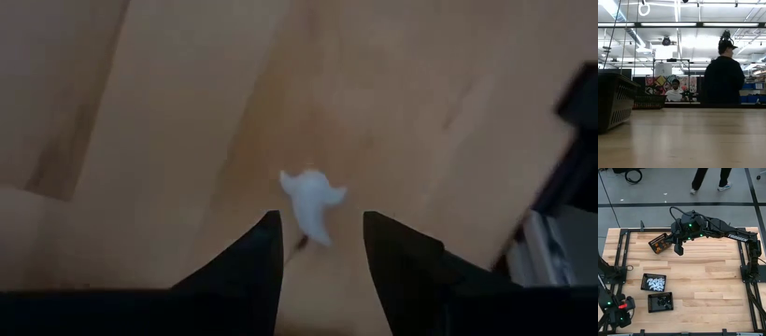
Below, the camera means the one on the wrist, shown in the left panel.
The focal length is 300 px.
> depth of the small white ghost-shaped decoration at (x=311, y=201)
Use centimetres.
13.0 cm.
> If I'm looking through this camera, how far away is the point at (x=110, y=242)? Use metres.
0.119 m.
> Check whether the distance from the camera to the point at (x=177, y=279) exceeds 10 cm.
Yes.
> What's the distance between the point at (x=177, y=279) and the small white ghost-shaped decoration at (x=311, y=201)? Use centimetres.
6.7 cm.
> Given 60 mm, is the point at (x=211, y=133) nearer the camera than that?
No.
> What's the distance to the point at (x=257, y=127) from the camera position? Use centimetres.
11.7 cm.
